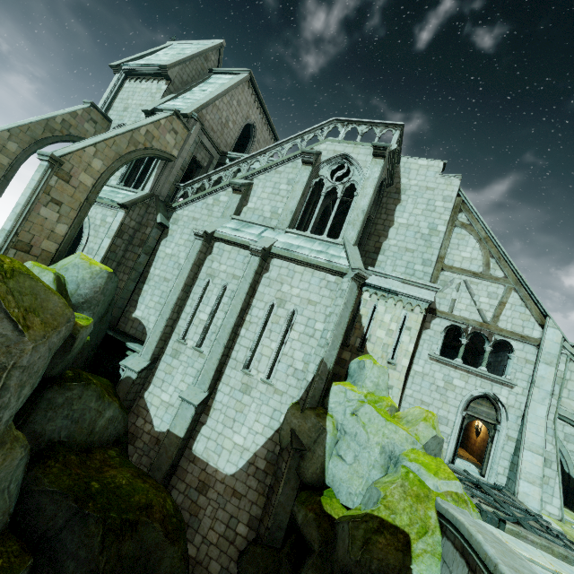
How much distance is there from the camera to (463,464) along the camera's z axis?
13.3 m

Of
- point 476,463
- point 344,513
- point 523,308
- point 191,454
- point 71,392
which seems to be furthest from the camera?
point 476,463

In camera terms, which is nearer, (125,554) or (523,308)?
(125,554)

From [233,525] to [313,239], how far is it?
11.1m

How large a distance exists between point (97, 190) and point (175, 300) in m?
6.28

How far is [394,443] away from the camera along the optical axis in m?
8.16

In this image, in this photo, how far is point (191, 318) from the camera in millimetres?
12977

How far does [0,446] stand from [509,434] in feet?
54.3

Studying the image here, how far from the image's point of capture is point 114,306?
1475 cm

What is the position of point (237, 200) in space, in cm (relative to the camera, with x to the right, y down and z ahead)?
(-256, -445, 1475)

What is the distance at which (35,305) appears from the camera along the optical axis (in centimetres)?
687

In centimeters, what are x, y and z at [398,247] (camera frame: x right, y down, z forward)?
(573, -200, 1473)

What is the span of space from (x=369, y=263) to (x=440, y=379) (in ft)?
20.9

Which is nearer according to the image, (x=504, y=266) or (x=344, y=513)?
(x=344, y=513)

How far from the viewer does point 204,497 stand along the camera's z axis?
10.2 metres

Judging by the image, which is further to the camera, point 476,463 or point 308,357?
point 476,463

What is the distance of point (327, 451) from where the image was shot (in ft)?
30.4

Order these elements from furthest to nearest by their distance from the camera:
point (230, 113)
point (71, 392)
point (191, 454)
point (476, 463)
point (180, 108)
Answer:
point (230, 113) → point (180, 108) → point (476, 463) → point (191, 454) → point (71, 392)

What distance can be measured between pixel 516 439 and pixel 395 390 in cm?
500

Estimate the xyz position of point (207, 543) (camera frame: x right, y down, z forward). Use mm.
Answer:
(-2666, 8601, 9641)

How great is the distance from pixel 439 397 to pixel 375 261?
6.99m

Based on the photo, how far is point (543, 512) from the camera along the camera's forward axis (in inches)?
426

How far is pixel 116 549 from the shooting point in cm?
721
